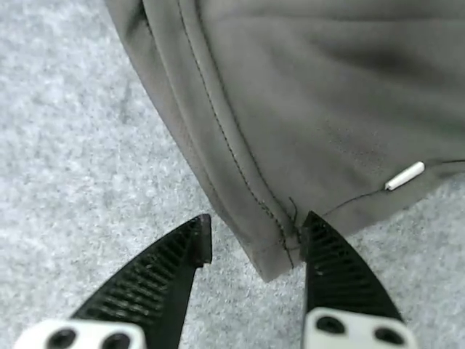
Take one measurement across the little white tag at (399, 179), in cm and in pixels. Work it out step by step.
Real size: about 2.0 cm
Opposite edges: (384, 189), (424, 164)
Size in the image = sqrt((424 - 384)^2 + (189 - 164)^2) = 47 px
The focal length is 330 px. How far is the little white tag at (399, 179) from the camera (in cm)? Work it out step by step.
Depth = focal length * real size / size in the image = 330 * 2.0 / 47 = 14.0 cm
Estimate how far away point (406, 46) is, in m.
0.134
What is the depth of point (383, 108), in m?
0.140
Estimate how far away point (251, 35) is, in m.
0.132
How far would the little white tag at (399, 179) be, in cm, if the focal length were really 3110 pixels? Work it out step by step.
Depth = focal length * real size / size in the image = 3110 * 2.0 / 47 = 132.3 cm
